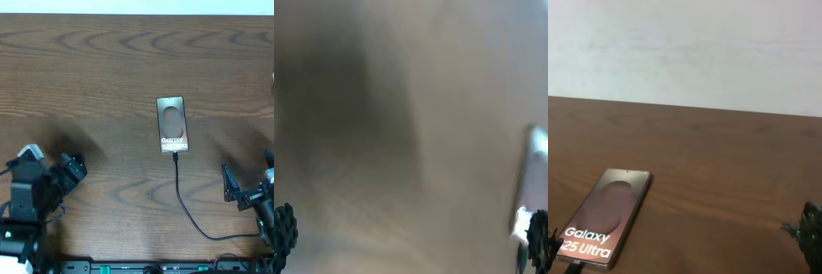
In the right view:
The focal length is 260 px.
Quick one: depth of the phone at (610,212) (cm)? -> 32.0 cm
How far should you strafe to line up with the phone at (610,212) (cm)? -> 6.7 cm to the left
